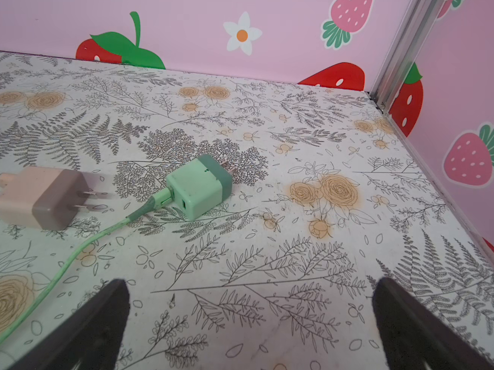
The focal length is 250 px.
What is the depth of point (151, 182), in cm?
24.8
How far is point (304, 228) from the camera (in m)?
0.233
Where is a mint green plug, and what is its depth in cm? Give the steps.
Pixel: (201, 182)
Edges: (174, 201), (224, 169)
Size in the image = √((224 − 174)² + (201 − 169)²) = 59 px
Actual size ≈ 5.1 cm
Distance from the camera = focal length × actual size / size in the image = 250 × 5.1 / 59 = 21.6 cm
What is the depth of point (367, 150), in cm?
33.4
